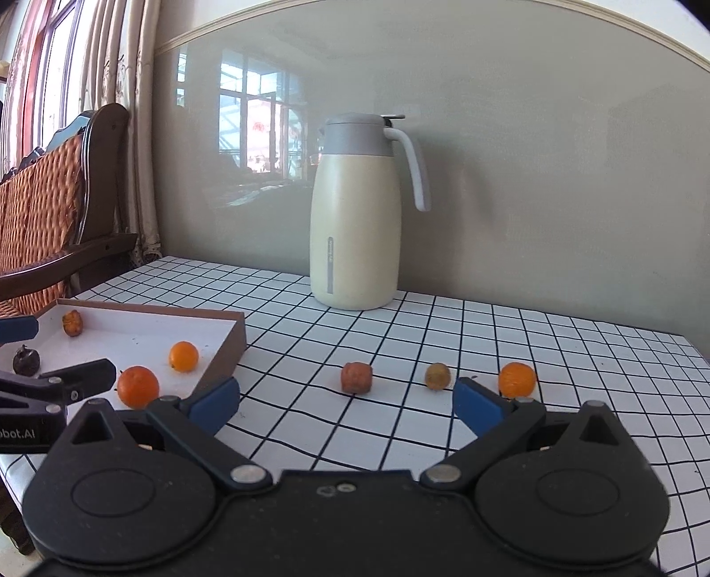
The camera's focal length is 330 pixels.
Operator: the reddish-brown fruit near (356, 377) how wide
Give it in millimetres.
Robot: About 30 millimetres
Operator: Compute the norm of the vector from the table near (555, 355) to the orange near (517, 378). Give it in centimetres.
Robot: About 13.0 centimetres
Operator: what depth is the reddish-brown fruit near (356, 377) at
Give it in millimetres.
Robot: About 293 millimetres
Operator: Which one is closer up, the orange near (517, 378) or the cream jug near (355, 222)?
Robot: The orange
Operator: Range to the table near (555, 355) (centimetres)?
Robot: About 35.8 centimetres
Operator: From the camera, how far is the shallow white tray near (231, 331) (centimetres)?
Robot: About 31.7 centimetres
